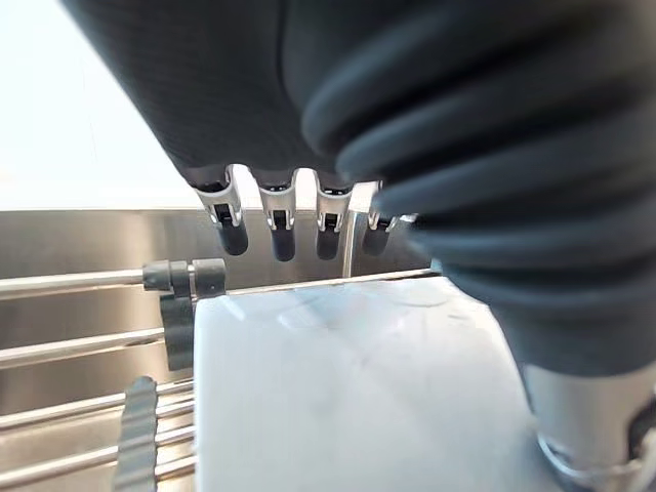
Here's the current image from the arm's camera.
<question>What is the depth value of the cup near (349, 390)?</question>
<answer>Estimated at 94 millimetres.</answer>
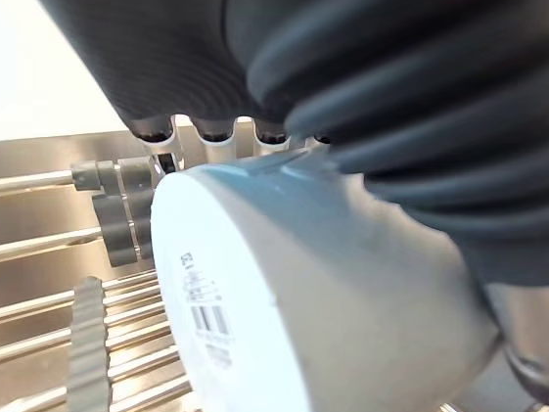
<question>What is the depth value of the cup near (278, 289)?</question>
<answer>Estimated at 63 millimetres.</answer>
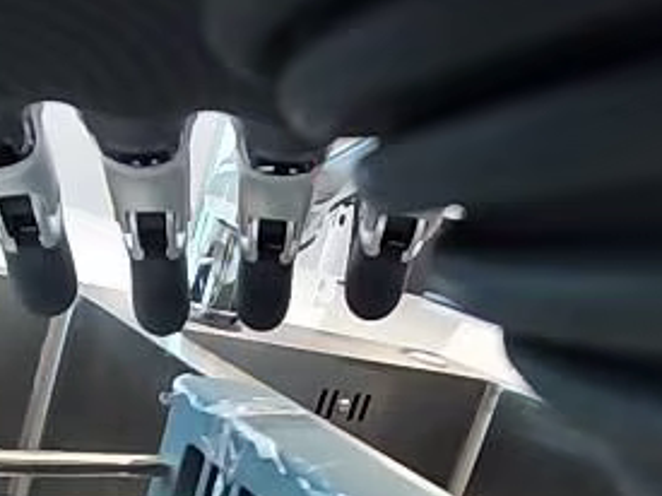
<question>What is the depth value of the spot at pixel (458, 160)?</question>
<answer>Estimated at 67 millimetres.</answer>
